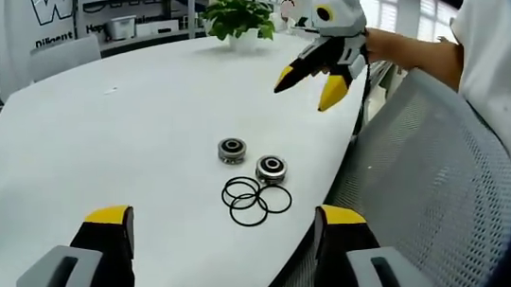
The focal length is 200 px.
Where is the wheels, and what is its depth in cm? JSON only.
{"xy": [232, 151], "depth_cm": 28.0}
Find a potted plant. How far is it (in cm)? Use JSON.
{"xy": [237, 17], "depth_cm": 83.9}
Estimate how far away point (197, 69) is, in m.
0.688
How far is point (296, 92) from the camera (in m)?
0.532
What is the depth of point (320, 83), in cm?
61.0
